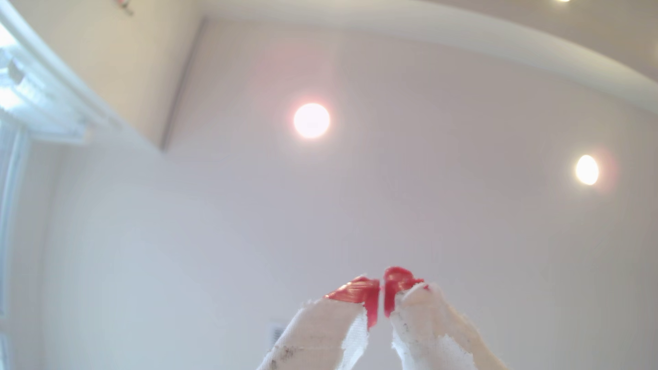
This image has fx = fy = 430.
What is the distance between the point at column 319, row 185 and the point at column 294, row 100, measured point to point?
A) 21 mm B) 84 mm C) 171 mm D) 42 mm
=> C) 171 mm
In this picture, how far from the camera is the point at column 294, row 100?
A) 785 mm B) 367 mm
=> A) 785 mm
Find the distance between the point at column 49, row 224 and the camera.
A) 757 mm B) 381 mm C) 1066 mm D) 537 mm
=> A) 757 mm
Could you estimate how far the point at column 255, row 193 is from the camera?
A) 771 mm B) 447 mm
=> A) 771 mm
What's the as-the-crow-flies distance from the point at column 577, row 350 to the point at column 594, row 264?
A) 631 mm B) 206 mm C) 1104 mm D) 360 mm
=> B) 206 mm
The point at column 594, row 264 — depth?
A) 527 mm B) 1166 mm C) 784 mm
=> C) 784 mm
